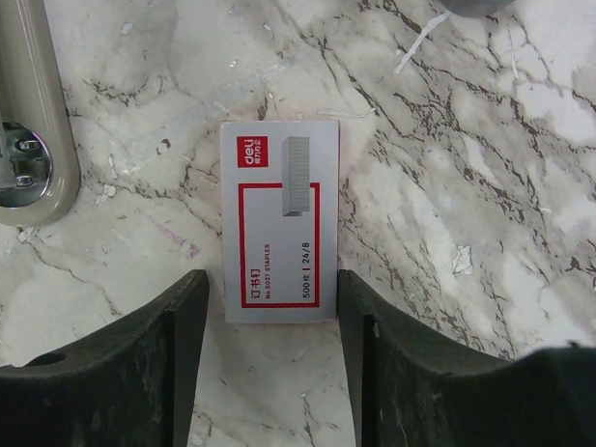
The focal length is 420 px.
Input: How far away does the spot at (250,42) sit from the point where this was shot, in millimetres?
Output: 141 millimetres
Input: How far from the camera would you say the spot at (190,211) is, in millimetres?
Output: 149 millimetres
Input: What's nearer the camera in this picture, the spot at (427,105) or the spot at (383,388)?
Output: The spot at (383,388)
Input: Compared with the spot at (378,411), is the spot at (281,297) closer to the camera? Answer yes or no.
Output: No
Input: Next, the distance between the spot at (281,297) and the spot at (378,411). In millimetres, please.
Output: 70 millimetres
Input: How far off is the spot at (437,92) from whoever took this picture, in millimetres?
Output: 146 millimetres
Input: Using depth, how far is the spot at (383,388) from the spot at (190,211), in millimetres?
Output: 97 millimetres
